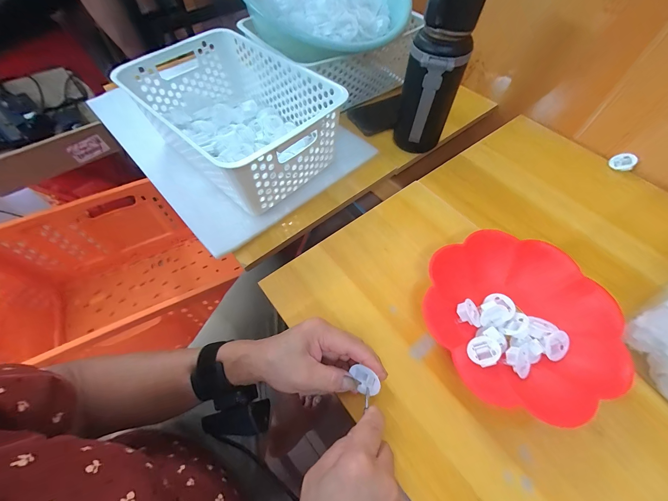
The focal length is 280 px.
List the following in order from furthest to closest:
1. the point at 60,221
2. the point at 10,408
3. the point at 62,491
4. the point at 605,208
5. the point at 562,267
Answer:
the point at 60,221 → the point at 605,208 → the point at 562,267 → the point at 10,408 → the point at 62,491

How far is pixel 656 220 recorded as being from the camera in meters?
0.41

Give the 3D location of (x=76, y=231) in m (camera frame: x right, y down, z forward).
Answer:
(-0.651, -0.049, 0.719)

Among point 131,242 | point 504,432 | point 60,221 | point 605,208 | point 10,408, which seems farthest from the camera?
point 131,242

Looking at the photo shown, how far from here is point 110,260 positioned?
0.85m

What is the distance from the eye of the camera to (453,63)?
0.37 metres

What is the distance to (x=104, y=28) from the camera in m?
0.65

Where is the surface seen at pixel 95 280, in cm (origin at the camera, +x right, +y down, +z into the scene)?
(-70.9, 8.9, 84.5)

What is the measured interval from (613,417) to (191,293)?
0.65 meters

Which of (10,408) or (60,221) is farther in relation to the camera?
(60,221)

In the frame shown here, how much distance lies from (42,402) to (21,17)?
3.217 feet

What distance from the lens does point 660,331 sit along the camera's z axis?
273 mm

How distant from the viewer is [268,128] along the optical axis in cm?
48.6

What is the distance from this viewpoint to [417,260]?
1.276ft

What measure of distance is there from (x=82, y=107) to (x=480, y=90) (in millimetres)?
976

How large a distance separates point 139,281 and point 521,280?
1.00 m

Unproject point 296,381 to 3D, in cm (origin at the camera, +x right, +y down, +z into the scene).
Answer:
(-3.4, 11.9, 25.8)

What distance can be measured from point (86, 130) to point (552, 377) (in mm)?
944

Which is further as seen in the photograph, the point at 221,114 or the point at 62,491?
the point at 221,114

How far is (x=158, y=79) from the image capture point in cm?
44.7

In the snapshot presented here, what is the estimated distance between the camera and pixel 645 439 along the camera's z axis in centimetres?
28.7

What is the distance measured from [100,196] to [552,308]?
0.93 meters

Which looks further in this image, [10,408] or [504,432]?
[504,432]
